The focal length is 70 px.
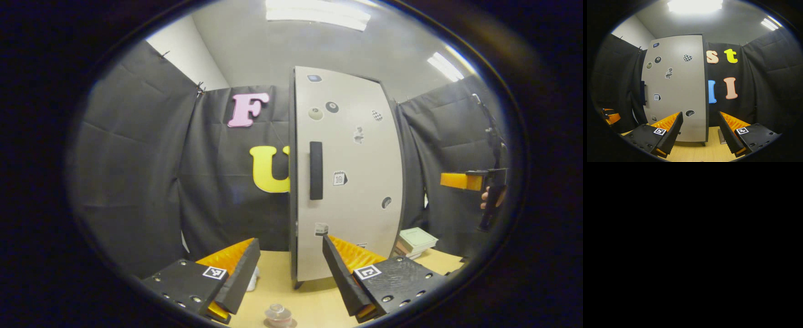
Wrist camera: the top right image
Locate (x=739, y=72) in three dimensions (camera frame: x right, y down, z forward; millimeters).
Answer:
(602, -138, 820)

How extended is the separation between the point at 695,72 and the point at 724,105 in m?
0.683

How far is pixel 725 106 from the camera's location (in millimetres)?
776

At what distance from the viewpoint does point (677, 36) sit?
390 millimetres

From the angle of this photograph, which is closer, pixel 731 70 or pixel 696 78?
pixel 696 78

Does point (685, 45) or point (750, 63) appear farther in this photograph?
point (750, 63)

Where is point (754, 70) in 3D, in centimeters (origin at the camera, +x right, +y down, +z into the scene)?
(75.8, -15.9, 65.7)

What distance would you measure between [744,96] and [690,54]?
82.6 centimetres

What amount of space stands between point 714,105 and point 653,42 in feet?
3.138

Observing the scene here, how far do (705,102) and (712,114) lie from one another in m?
0.590

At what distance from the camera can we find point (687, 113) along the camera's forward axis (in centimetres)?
33.6

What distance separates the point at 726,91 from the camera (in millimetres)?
813

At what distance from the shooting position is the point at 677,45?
1.236 ft

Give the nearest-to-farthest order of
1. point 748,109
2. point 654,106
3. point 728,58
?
point 654,106 < point 748,109 < point 728,58

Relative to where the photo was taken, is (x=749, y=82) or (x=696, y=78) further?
(x=749, y=82)

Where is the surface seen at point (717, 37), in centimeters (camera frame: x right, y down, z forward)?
(40.8, -93.7, 105.3)

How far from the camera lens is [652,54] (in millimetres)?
370

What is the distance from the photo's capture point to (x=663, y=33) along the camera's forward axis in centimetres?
166.5

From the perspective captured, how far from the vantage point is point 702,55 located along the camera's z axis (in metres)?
0.366

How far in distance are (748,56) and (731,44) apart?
0.383 m

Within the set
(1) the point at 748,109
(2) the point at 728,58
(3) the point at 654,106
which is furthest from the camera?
(2) the point at 728,58

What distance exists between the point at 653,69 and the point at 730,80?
0.840 meters

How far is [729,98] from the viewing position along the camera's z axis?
2.572ft
